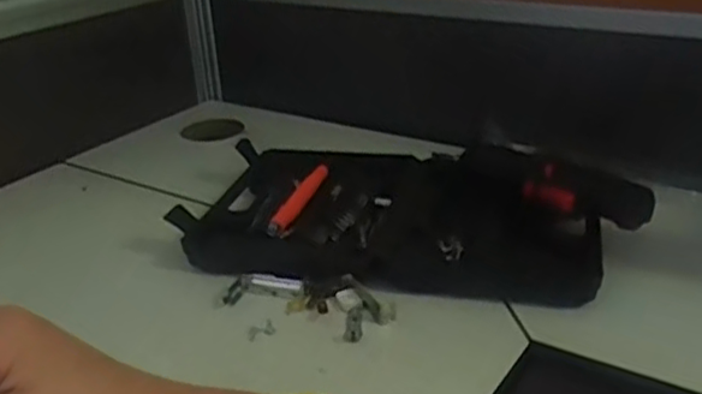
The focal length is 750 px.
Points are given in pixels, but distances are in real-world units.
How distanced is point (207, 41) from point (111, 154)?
0.242m

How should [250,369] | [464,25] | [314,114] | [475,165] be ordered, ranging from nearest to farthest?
[250,369], [475,165], [464,25], [314,114]

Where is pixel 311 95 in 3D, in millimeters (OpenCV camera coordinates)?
(-49, -126, 930)

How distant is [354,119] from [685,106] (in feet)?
1.263

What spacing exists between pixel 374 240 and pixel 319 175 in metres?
0.126

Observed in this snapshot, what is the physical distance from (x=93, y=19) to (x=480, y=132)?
547 mm

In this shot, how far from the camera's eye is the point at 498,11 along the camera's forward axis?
736mm

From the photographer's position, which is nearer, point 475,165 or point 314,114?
point 475,165

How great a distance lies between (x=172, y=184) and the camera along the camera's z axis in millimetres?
784

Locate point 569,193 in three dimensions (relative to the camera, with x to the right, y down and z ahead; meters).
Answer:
(0.171, -0.002, 0.587)

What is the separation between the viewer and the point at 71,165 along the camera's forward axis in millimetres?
866

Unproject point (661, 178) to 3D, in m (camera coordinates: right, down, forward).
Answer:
(0.297, -0.018, 0.715)

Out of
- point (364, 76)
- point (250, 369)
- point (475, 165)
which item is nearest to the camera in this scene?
point (250, 369)

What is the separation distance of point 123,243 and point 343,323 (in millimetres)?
250

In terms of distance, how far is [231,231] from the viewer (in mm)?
643

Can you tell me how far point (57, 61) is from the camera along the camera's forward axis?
1034mm

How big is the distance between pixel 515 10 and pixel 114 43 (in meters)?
0.573

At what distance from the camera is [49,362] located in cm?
26.2

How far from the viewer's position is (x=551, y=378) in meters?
0.525

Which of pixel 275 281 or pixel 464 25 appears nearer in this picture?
pixel 275 281

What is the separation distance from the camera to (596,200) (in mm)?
581

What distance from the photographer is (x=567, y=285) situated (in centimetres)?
56.0

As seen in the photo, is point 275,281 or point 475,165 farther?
point 475,165
